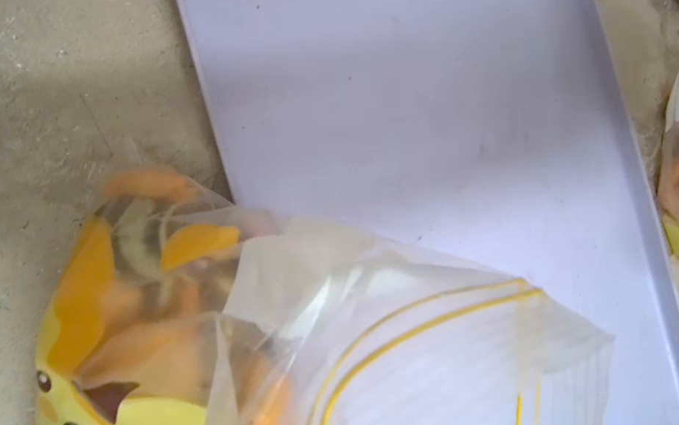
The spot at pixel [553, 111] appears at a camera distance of 328 millimetres.
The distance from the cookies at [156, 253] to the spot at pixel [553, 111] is 266 millimetres.
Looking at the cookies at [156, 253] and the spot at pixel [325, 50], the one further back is the spot at pixel [325, 50].
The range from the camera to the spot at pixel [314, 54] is 270 millimetres.
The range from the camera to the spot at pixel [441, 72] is 298 millimetres.
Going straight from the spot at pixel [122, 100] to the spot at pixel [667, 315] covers 367 millimetres.
